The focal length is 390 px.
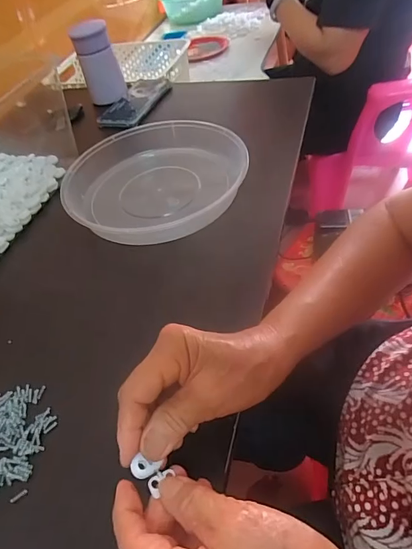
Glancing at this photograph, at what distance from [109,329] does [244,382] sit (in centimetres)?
19.2

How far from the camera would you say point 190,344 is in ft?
0.781

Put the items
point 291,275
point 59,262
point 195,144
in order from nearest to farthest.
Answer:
1. point 59,262
2. point 195,144
3. point 291,275

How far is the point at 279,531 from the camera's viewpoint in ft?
0.629

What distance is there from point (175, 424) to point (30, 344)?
7.94 inches

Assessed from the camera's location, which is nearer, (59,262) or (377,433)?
(377,433)

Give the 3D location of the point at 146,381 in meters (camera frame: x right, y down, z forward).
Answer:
(-0.036, 0.065, 0.234)

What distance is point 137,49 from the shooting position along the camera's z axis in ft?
3.090

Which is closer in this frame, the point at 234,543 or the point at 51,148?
the point at 234,543

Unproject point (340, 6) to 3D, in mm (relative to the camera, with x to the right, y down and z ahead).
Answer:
(324, -646, 935)

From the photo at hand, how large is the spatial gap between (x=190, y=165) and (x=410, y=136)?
0.807 m

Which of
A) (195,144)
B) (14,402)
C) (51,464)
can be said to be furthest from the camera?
(195,144)

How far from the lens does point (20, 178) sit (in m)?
0.579

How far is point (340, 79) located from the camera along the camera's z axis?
911 mm

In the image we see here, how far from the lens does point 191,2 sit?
1312 millimetres

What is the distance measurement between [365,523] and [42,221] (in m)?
0.478

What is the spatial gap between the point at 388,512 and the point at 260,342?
17.8 centimetres

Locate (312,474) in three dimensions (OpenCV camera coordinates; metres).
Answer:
(0.155, 0.293, 0.575)

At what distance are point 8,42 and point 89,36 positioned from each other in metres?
0.227

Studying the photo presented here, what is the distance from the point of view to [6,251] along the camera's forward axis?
0.477 meters

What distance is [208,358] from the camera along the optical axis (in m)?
0.237

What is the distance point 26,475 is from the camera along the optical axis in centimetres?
29.0

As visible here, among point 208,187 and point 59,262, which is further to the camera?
point 208,187
